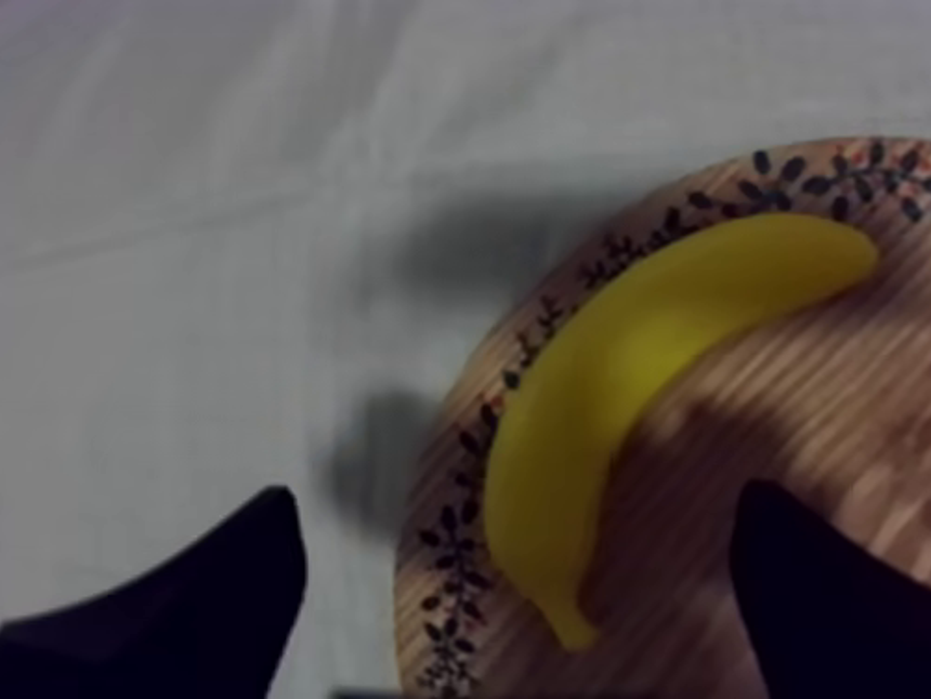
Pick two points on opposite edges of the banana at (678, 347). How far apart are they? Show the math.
Actual size ≈ 12.9 cm
Endpoints: (505, 577), (781, 212)
Size in the image = sqrt((781 - 505)^2 + (577 - 212)^2) = 458 px
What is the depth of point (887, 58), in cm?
21.0
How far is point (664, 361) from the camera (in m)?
0.184
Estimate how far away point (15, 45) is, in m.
0.348
